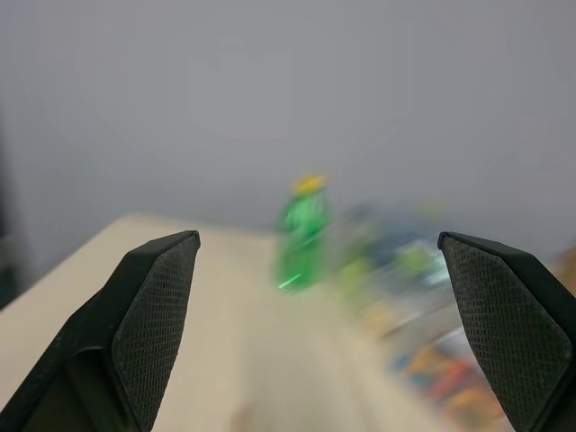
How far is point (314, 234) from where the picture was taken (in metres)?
0.466

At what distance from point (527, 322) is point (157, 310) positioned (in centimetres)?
7.3

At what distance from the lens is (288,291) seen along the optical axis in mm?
464

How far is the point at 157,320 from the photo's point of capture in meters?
0.073

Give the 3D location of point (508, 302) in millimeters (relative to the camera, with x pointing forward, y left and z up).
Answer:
(73, -46, -17)

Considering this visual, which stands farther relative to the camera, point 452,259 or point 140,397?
point 452,259

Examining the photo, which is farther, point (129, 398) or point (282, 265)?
point (282, 265)

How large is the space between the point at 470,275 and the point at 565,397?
33 mm

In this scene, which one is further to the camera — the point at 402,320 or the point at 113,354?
the point at 402,320

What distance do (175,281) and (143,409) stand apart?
0.092 ft

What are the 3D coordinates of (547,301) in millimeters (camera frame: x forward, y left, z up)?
(64, -48, -15)

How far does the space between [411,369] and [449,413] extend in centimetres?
4.9

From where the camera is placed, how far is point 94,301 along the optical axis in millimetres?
63

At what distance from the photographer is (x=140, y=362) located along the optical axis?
66 mm

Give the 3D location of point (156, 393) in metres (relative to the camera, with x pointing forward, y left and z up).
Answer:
(0.072, 0.027, -0.036)

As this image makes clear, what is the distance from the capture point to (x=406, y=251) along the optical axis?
1.370 ft

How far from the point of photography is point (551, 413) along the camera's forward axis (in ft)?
0.203

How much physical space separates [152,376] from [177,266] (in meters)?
0.026

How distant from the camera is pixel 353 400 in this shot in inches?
12.64

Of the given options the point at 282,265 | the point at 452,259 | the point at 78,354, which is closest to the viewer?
the point at 78,354

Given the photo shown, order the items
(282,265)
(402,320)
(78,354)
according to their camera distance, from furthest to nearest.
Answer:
(282,265)
(402,320)
(78,354)

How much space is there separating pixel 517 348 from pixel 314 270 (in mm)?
406

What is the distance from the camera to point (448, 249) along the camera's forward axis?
100 millimetres
